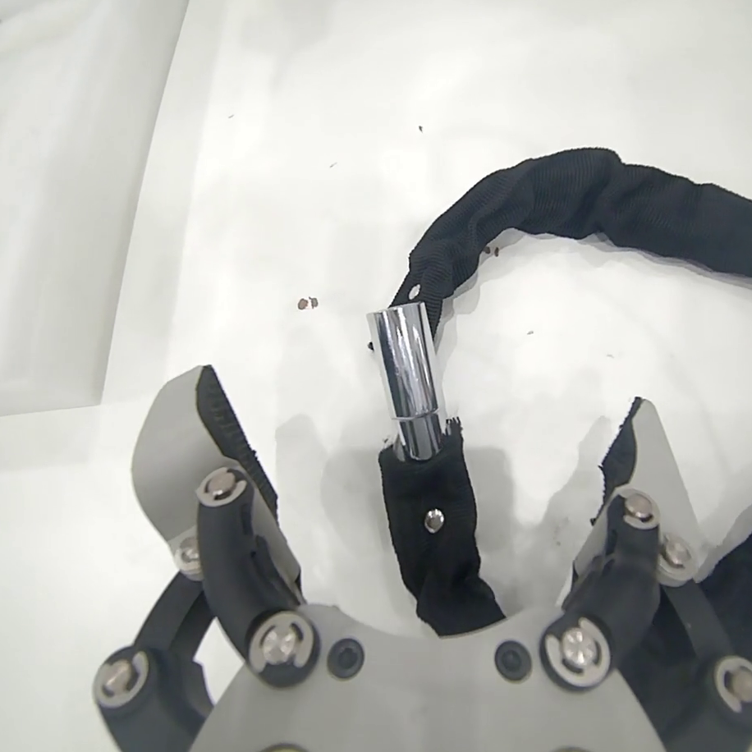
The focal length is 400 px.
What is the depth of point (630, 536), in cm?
7.9
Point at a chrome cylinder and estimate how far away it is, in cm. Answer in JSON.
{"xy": [402, 341], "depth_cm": 12.0}
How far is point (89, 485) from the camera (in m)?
0.164
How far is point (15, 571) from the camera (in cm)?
15.8
